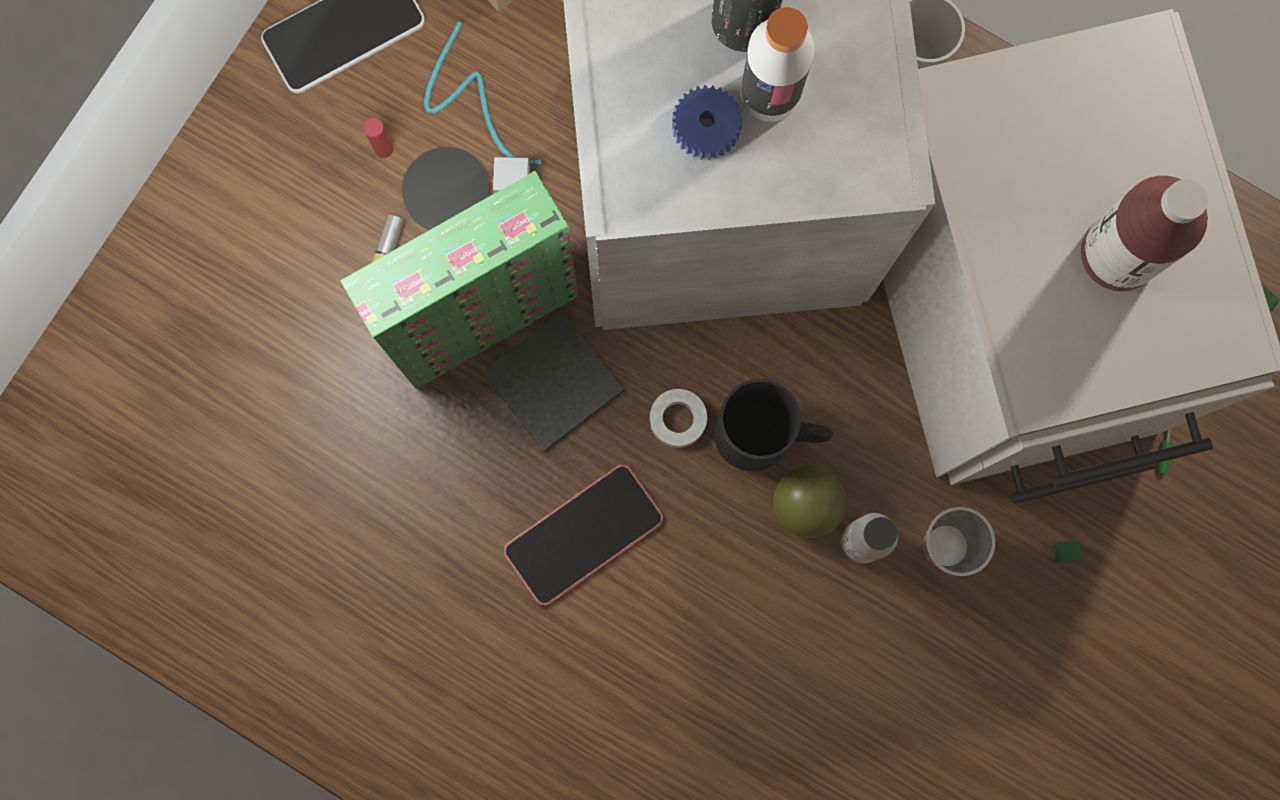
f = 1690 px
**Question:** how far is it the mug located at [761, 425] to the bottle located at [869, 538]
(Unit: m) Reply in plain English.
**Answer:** Looks like 0.20 meters.

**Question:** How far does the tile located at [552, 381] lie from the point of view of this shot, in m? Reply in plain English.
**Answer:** Estimated at 1.71 meters.

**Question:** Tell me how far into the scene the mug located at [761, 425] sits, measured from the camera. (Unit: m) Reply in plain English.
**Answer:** Around 1.71 meters.

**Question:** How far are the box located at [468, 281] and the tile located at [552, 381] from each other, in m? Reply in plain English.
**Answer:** Straight line: 0.29 meters.

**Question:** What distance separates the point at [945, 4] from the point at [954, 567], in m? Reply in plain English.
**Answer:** About 0.56 meters apart.

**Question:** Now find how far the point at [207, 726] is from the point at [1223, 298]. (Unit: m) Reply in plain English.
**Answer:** Around 1.50 meters, point to point.

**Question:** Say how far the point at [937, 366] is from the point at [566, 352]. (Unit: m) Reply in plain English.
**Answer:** Looks like 0.38 meters.

